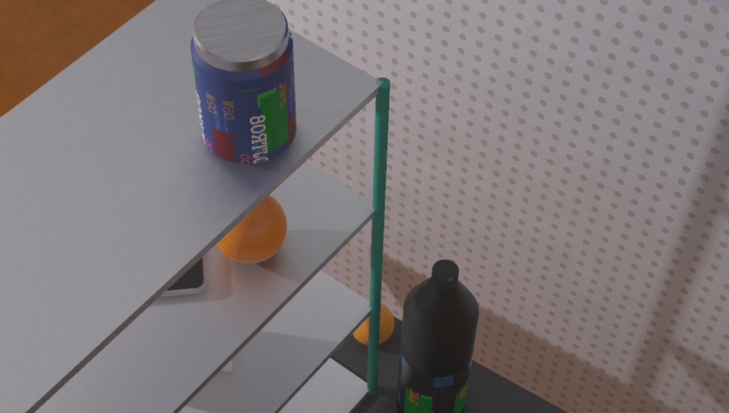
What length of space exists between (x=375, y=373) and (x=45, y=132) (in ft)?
2.020

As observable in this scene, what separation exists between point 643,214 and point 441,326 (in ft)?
1.415

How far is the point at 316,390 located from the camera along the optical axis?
1.635m

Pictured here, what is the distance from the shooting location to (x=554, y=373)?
6.887 ft

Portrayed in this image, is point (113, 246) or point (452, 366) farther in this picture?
point (452, 366)

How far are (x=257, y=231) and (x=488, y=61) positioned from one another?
0.555 meters

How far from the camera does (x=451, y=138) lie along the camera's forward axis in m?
1.832

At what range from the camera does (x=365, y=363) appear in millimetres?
1673

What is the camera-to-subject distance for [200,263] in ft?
4.209

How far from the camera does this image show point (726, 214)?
1614 mm

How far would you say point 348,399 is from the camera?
1.627m

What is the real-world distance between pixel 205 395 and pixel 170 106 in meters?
0.389

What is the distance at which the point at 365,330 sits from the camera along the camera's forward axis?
1.653 meters

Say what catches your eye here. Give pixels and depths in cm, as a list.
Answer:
- jar [244, 80]: 103.9 cm

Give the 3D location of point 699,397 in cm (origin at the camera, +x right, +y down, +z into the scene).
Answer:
(51.2, 29.1, 191.2)

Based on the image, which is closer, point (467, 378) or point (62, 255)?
point (62, 255)

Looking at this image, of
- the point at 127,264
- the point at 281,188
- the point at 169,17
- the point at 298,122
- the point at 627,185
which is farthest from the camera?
the point at 627,185

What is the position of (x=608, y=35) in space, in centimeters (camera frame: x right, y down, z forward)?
(29.7, -20.8, 152.3)
